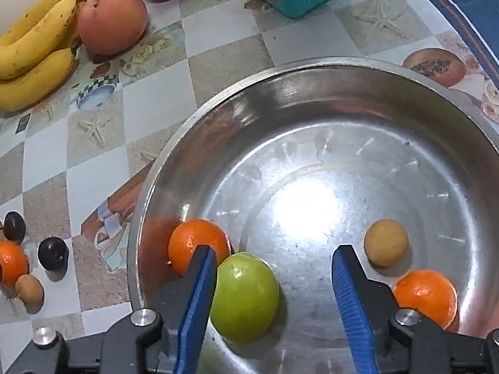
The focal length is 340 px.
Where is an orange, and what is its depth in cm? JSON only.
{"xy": [195, 232], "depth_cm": 18.5}
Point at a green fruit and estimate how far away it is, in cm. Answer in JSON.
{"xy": [247, 289], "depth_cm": 16.1}
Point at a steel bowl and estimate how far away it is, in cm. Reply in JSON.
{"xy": [305, 153], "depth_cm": 22.1}
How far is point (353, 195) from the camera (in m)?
0.205
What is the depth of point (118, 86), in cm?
28.3
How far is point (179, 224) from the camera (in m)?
0.209
